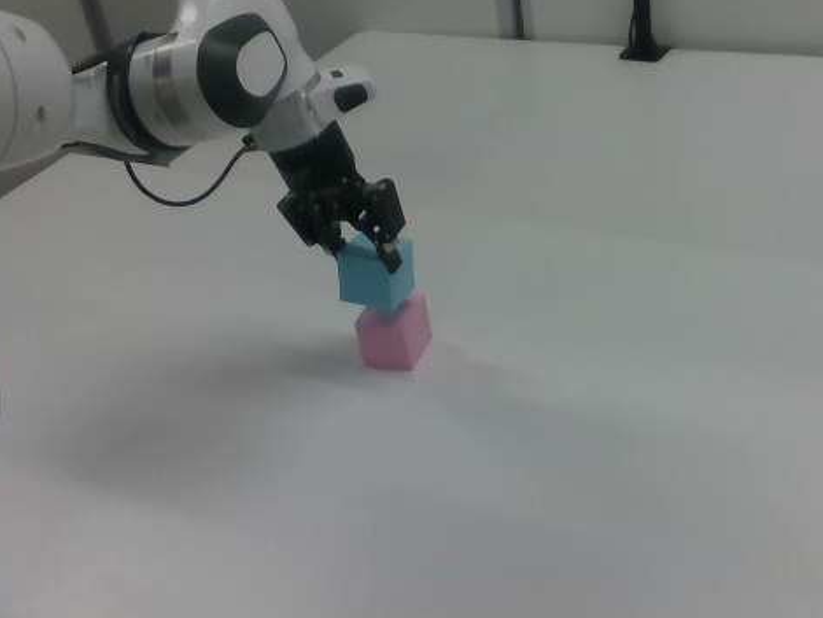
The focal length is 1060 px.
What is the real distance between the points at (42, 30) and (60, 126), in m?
0.07
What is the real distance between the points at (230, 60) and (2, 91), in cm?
24.5
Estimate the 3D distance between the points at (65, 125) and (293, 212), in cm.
40.2
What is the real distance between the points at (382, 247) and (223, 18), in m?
0.29
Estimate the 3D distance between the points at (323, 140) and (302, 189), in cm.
5.6
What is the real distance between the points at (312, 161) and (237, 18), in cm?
16.4
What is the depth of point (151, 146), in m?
0.94
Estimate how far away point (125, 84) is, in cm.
91.0
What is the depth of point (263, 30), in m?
0.93
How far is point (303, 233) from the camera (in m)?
1.13
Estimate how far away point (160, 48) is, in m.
0.91
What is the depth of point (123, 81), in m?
0.91
